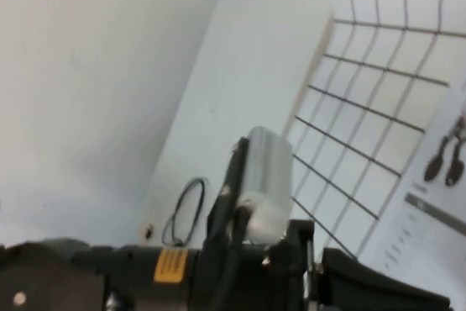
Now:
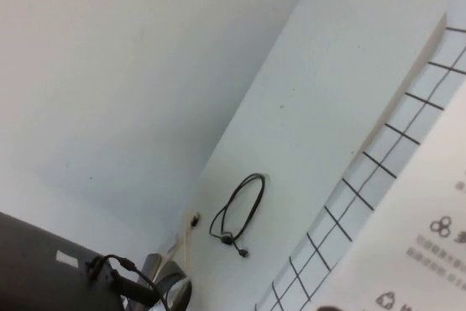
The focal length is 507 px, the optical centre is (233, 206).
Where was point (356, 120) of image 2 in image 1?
[272, 116]
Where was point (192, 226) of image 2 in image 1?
[147, 238]
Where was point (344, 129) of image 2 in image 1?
[264, 125]
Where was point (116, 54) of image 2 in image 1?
[47, 81]
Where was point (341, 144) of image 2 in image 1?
hidden
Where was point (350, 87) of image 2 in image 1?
[265, 85]
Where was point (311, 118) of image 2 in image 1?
[236, 119]
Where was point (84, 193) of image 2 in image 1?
[39, 223]
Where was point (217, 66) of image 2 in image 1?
[149, 79]
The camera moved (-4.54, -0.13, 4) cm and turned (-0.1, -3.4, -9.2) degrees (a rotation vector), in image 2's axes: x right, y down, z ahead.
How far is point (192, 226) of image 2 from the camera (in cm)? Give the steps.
Same point in image 1: (147, 238)
Lens distortion: small
Without the rotation = (147, 238) rotated by (0.1, 3.4, 9.2) degrees = (174, 225)
Disparity in x = 174 - 192 = -18 px
Pixels from centre = 174 - 233 = -59 px
Depth = (focal length · move right - pixels from centre · move ahead) / disparity = (507 · (-4.54) - (-59) · 4) / (-18) = (-2301.78 - (-236)) / (-18) = -2065.78 / (-18) = 114.8 cm
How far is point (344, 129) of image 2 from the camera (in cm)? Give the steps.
Same point in image 1: (264, 125)
Lens distortion: small
Without the rotation = (264, 125) rotated by (0.1, 3.4, 9.2) degrees = (307, 132)
Disparity in x = 307 - 344 = -37 px
Pixels from centre = 307 - 233 = 74 px
Depth = (focal length · move right - pixels from centre · move ahead) / disparity = (507 · (-4.54) - 74 · 4) / (-37) = (-2301.78 - 296) / (-37) = -2597.78 / (-37) = 70.2 cm
